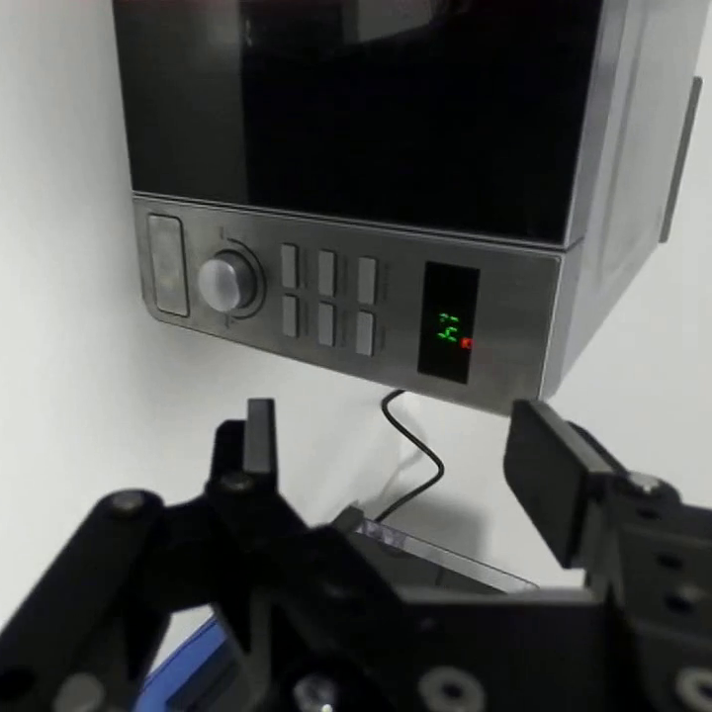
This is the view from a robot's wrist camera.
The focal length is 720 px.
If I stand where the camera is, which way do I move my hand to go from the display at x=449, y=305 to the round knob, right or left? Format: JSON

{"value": "left"}

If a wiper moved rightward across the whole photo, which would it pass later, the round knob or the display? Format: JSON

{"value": "the display"}

